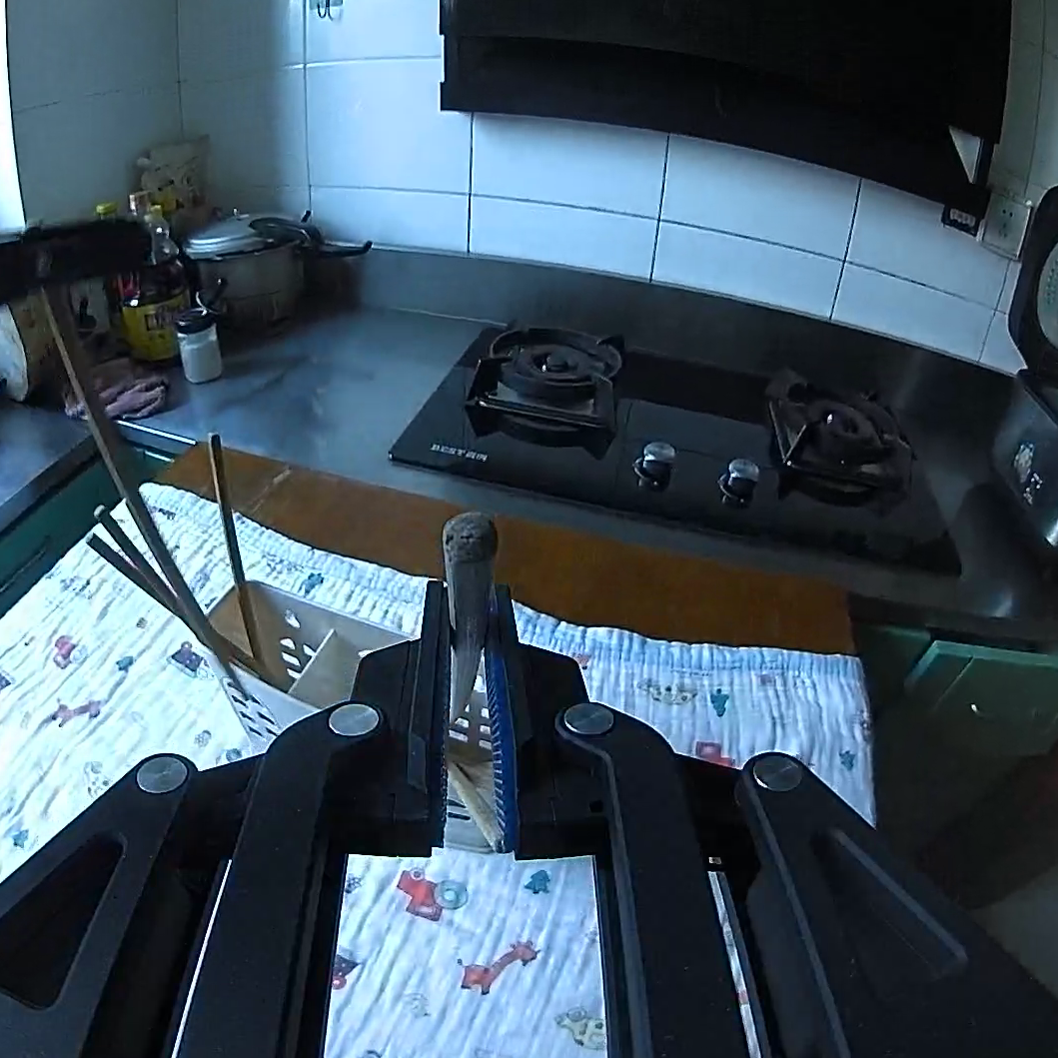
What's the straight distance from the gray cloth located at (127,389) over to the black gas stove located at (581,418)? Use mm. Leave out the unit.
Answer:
672
